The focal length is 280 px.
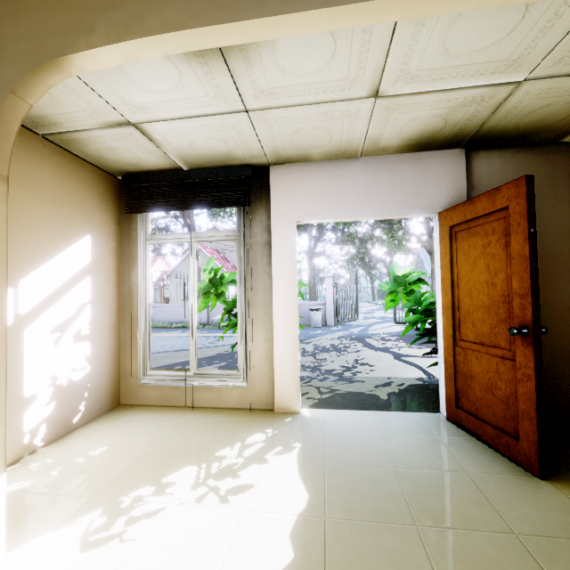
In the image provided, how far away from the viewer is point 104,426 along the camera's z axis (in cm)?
289

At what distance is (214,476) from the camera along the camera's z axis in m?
2.04

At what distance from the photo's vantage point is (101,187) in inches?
127

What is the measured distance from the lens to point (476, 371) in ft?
8.21

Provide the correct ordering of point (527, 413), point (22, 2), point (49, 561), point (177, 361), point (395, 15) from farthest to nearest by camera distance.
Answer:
1. point (177, 361)
2. point (527, 413)
3. point (49, 561)
4. point (22, 2)
5. point (395, 15)

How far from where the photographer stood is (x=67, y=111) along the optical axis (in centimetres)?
224

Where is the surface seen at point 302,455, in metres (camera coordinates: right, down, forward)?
(0.14, 1.37, 2.29)

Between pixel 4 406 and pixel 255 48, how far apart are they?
2.32 metres

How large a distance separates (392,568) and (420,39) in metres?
2.80

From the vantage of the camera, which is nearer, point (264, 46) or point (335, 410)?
point (264, 46)

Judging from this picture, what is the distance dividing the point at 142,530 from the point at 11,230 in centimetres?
239

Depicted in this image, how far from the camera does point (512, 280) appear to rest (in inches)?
83.5

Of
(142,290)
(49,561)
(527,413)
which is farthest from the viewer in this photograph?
(142,290)

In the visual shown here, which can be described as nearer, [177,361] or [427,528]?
[427,528]

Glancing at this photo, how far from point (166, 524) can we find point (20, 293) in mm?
2100

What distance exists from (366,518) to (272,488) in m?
0.61

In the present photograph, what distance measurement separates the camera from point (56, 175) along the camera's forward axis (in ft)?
8.80

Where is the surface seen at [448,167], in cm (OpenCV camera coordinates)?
(170, -122, 296)

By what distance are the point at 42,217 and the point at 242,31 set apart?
2.44 meters

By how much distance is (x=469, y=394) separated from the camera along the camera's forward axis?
2578 millimetres

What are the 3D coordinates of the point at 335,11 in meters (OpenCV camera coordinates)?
(0.20, -1.06, 1.11)

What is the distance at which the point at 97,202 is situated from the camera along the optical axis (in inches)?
125
